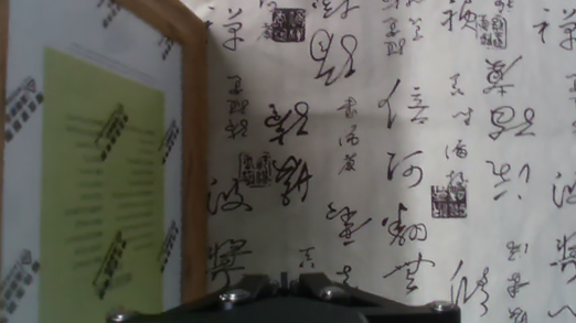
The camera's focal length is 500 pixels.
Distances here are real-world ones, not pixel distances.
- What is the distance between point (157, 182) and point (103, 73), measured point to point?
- 9.7 cm.
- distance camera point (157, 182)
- 36.1 cm.
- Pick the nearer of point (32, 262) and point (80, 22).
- Point (32, 262).
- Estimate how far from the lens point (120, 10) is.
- 31.2 cm.
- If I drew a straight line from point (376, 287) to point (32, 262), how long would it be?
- 28.3 cm.
